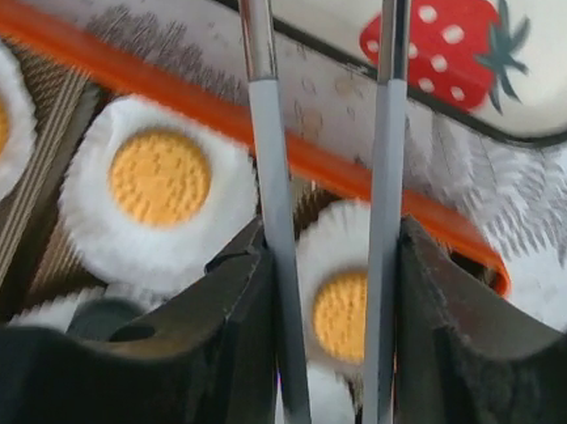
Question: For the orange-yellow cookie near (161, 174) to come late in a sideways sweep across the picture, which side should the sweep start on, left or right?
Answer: Right.

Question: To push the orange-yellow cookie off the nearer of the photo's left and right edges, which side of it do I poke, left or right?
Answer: Right.

